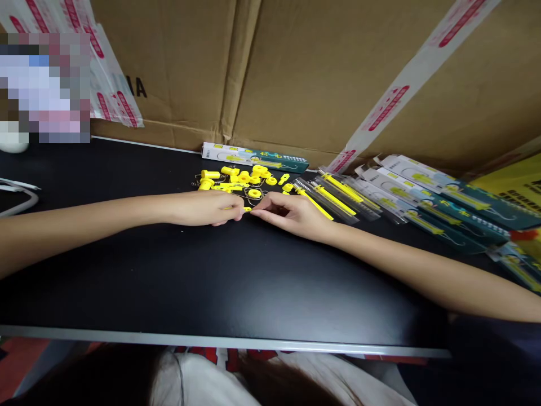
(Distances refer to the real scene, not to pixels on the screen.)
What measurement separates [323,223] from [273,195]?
3.24 inches

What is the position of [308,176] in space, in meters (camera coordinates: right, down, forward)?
(0.078, -0.077, 0.438)

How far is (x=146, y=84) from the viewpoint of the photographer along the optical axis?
25.8 cm

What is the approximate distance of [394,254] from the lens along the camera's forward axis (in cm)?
26.1

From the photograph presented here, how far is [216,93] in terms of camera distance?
0.950 ft

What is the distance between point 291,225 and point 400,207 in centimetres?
26.0

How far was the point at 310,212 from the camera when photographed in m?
0.257

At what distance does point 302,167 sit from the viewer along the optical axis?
0.418 metres

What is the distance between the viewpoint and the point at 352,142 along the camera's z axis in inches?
16.13

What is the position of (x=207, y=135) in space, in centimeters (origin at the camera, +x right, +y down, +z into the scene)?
(-12.5, -17.7, 34.9)

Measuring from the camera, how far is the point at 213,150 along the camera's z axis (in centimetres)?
35.2

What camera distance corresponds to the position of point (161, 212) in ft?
0.528

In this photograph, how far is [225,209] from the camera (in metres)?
0.222

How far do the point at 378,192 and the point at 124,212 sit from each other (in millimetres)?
436

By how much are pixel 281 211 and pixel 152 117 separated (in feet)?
1.045

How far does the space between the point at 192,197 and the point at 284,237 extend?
15.3cm

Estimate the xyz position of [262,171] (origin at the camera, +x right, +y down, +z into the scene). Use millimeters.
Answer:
(-18, -81, 364)
